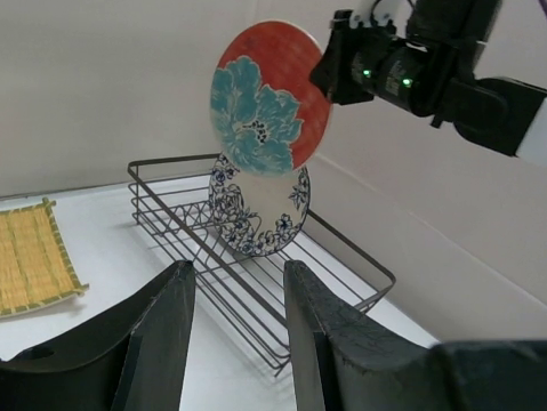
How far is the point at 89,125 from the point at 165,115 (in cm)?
16.2

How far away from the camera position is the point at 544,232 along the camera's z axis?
27.58 inches

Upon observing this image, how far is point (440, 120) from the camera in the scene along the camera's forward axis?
0.417 meters

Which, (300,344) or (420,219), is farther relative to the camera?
(420,219)

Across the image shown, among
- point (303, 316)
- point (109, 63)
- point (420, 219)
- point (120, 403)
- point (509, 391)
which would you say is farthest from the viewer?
point (420, 219)

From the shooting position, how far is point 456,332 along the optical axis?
2.668ft

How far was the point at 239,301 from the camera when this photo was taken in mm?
674

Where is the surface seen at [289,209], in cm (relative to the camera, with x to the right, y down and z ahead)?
(2.5, 0.7, 72.8)

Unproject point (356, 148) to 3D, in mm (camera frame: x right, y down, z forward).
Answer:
(162, -110, 888)

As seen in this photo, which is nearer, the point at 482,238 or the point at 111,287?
the point at 111,287

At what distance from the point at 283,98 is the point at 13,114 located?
0.414 meters

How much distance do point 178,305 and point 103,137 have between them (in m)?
0.761

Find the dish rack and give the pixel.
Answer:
[228, 281]

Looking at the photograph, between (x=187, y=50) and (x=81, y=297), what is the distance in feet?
1.664

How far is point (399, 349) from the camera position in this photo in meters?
0.074

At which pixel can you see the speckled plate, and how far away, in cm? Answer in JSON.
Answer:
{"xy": [260, 207], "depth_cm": 76.1}

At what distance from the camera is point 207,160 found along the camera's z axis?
41.35 inches

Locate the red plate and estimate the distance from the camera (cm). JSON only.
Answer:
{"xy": [268, 98], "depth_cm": 62.6}

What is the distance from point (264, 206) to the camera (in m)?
0.757

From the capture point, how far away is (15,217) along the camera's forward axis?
0.650 metres
